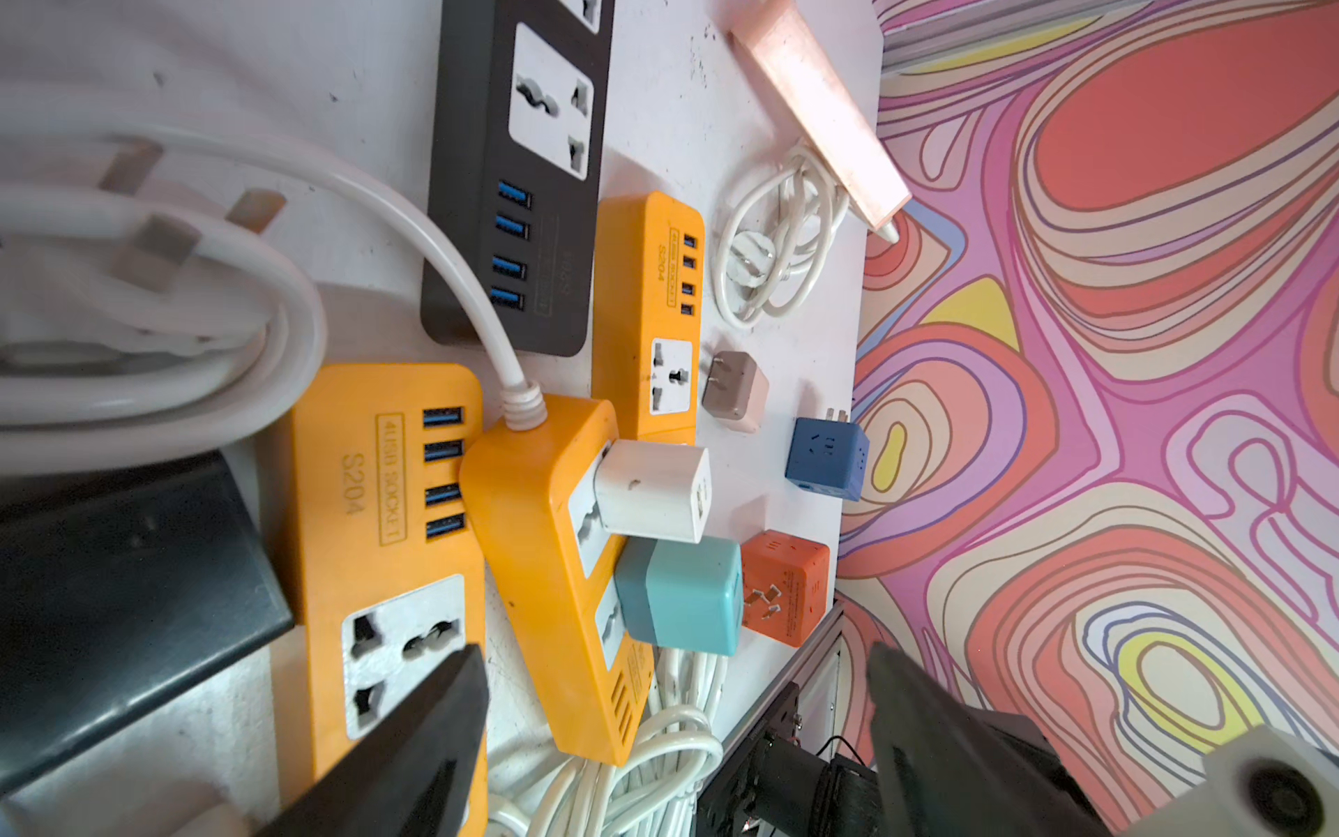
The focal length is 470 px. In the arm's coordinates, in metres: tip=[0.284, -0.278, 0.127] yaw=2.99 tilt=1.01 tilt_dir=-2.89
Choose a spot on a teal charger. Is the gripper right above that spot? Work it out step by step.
Teal charger: pixel (681, 582)
Spot straight below the gripper: (442, 566)
Error right in the image: about 0.070 m
Error up in the image: about -0.022 m
Image right, in the arm's axes = (cos(yaw), sin(yaw)) = (cos(2.99), sin(2.99)) = (-0.989, 0.151)
Image up, in the arm's axes = (-sin(yaw), cos(yaw)) = (-0.151, -0.989)
Move = error right * image right + error up * image up = 0.070 * (-0.989, 0.151) + (-0.022) * (-0.151, -0.989) = (-0.066, 0.032) m
New position = tip + move = (0.284, -0.278) + (-0.066, 0.032) = (0.218, -0.246) m
Distance to move = sqrt((-0.066)^2 + 0.032^2) = 0.073 m
Lined up (within 0.02 m)? 0.073 >= 0.02, so no
